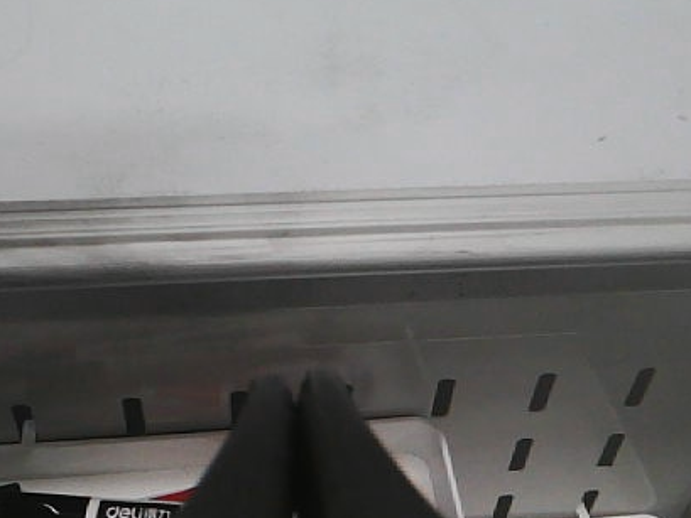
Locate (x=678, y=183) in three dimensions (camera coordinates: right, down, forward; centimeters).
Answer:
(8.4, -2.0, 21.5)

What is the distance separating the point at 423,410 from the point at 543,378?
1.90 inches

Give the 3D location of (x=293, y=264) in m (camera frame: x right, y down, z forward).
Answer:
(-0.013, 0.001, 0.201)

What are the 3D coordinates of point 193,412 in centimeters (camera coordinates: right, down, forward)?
(-6.0, 6.0, 32.4)

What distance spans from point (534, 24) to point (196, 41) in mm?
86

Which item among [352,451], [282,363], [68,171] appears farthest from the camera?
[282,363]

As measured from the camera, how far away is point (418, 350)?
310mm

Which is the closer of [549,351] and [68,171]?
[68,171]

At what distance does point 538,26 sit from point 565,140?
0.099ft

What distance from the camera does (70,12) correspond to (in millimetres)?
197

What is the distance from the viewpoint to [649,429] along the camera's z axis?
36.3cm

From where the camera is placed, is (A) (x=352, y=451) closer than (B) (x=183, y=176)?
Yes

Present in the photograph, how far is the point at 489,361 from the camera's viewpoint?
1.048 ft

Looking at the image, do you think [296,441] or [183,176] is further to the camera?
[183,176]

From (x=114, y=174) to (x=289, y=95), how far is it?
4.8cm

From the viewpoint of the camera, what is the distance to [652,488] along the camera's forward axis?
397 mm

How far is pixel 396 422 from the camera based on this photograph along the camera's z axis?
0.336 meters

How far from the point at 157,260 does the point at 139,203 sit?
15 mm

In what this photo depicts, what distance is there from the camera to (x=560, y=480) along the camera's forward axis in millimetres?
383

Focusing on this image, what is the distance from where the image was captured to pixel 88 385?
0.303m

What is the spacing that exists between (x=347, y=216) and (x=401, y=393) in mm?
141

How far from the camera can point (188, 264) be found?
19.7 centimetres

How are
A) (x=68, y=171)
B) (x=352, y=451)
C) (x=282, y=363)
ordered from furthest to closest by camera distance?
1. (x=282, y=363)
2. (x=68, y=171)
3. (x=352, y=451)
